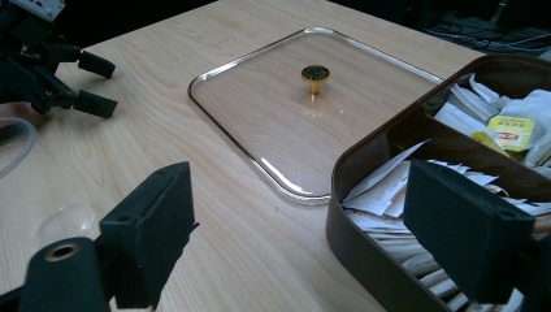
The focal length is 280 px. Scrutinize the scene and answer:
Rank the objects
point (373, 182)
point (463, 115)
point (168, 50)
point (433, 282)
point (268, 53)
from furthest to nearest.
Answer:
point (168, 50)
point (268, 53)
point (463, 115)
point (373, 182)
point (433, 282)

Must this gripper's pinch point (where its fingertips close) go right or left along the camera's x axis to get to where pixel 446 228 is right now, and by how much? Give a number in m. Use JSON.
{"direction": "right", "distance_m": 0.039}

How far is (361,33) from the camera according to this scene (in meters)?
0.437

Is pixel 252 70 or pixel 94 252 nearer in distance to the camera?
pixel 94 252

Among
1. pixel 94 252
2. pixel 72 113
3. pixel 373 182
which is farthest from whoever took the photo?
pixel 72 113

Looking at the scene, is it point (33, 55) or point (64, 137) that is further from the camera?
point (64, 137)

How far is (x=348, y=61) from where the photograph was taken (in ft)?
1.264

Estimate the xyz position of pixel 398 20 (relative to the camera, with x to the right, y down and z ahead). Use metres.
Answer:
(0.632, -0.698, 1.430)

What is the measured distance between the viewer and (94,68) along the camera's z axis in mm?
378

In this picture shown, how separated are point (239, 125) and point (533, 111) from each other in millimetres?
265

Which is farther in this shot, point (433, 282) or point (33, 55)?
point (33, 55)

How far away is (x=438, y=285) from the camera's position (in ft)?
0.488

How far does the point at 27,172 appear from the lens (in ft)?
0.944

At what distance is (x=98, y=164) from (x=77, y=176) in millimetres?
21

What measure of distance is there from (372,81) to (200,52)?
255 millimetres

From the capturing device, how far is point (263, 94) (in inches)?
13.75

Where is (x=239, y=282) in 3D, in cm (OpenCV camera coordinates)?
(-2.5, 9.1, 20.3)

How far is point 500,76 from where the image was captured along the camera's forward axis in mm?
268

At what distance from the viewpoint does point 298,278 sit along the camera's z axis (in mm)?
202

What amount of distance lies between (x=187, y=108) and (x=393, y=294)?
0.930 ft

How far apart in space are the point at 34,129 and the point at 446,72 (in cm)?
51.0

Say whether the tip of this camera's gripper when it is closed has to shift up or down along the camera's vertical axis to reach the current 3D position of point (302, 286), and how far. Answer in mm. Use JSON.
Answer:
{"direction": "down", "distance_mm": 84}

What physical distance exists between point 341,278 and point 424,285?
74 millimetres

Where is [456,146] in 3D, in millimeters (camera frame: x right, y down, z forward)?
(142, -8, 218)

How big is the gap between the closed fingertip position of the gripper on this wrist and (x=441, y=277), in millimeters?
106

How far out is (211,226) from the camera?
23.4 cm

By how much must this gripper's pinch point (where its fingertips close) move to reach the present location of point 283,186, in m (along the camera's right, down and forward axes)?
(0.000, 0.019, 0.144)
